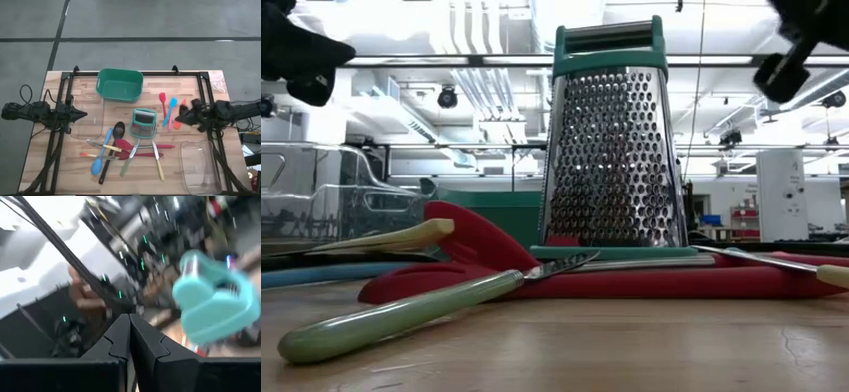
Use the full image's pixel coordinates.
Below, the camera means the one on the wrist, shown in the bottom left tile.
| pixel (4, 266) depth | 338 centimeters |
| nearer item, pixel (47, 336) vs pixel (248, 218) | pixel (47, 336) |
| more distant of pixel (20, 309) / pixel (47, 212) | pixel (47, 212) |
